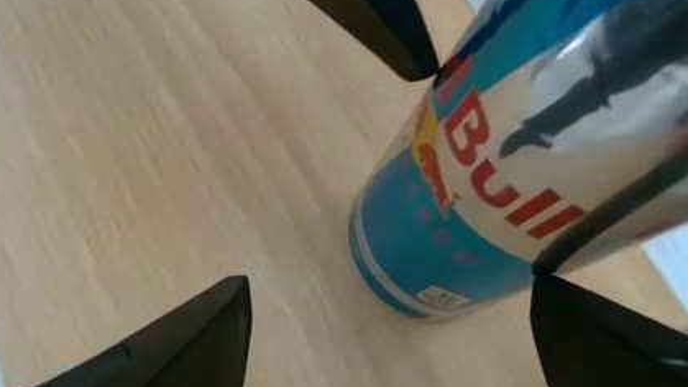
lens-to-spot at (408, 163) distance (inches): 5
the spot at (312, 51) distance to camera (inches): 8
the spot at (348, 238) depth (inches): 7
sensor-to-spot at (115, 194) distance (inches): 6
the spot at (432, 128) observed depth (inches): 4
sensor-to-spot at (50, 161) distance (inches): 6
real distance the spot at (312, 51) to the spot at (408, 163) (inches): 3
